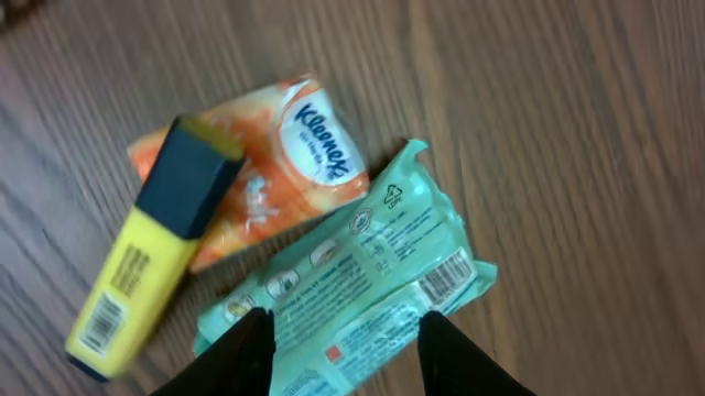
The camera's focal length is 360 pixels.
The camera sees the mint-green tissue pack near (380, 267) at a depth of 14.8cm.
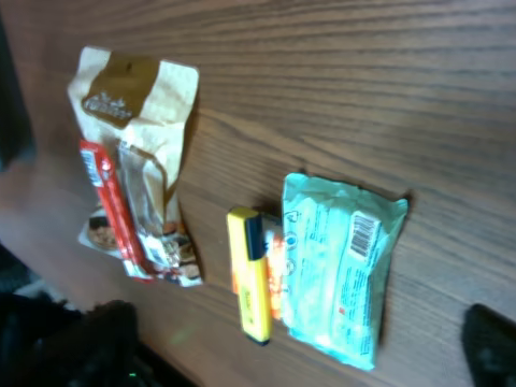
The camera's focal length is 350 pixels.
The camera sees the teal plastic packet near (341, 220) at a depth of 21.1cm.
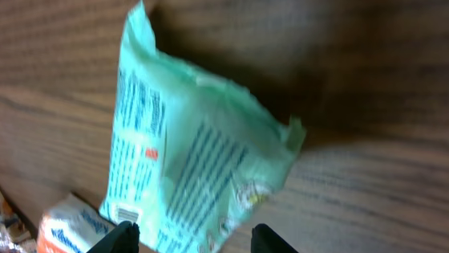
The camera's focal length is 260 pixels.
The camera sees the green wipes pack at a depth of 9.5cm.
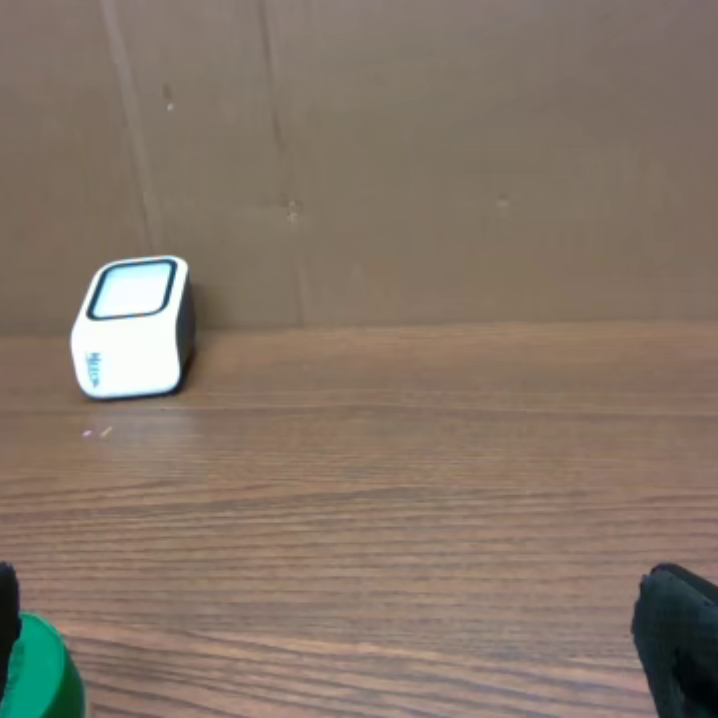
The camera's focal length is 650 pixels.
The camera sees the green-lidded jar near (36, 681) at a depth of 20.5cm.
